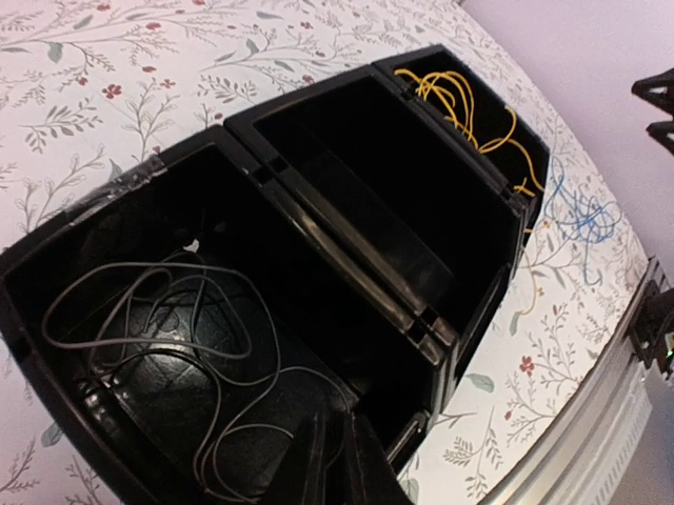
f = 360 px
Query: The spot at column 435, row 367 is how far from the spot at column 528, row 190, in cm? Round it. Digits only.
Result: 24
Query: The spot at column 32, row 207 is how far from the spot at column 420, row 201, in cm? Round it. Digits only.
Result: 26
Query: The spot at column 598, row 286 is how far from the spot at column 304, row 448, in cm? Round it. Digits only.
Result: 43
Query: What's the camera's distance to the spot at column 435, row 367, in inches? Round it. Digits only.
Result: 5
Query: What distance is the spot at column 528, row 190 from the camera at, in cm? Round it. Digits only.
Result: 30
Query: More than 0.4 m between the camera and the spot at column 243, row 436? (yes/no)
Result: no
